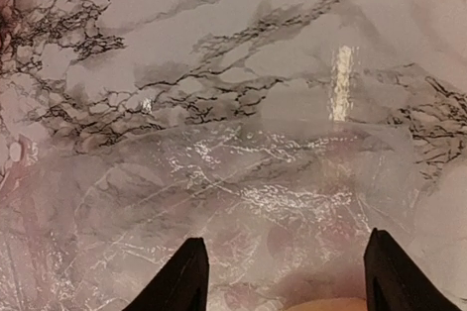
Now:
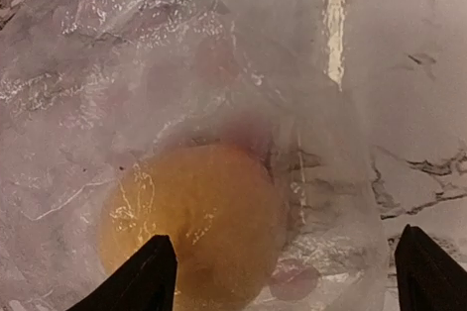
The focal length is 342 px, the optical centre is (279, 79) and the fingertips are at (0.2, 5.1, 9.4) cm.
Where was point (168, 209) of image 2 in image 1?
out of view
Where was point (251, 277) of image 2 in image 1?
out of view
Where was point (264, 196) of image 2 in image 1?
out of view
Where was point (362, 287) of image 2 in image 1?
out of view
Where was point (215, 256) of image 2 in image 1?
out of view
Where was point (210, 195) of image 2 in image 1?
out of view
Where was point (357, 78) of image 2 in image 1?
[437, 245]
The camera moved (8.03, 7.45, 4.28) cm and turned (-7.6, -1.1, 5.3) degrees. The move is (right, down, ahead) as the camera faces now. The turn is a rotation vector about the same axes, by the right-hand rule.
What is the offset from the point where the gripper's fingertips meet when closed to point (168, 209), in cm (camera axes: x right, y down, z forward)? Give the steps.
Match in image 1: out of view, so can't triangulate
Depth by eye ≈ 11.1 cm
Right of the camera ≈ -3.9 cm
Down from the camera ≈ 4.6 cm
From the fingertips = (right, down, depth) - fingertips = (-3.9, 4.6, 11.1) - (0.2, 5.1, 9.4) = (-4.1, -0.5, 1.7) cm
If I closed now, would that point be between the fingertips? no
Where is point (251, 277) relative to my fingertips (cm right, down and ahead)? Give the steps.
Match in image 1: out of view, so can't triangulate
Depth by eye ≈ 11.2 cm
Right of the camera ≈ -1.0 cm
Down from the camera ≈ 7.3 cm
From the fingertips = (right, down, depth) - fingertips = (-1.0, 7.3, 11.2) - (0.2, 5.1, 9.4) = (-1.2, 2.2, 1.8) cm
If I closed now, would that point be between the fingertips? no
